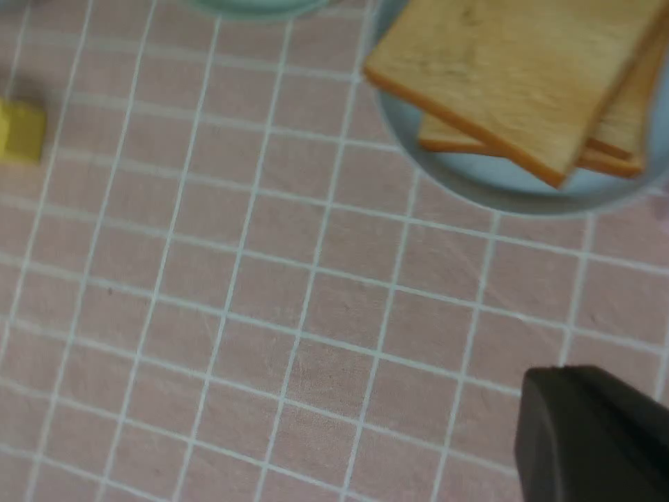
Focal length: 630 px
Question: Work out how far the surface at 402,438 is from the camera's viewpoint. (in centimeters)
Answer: 35.4

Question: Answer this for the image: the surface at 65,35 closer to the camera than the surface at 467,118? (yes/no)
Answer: No.

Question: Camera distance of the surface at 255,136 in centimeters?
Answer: 39.7

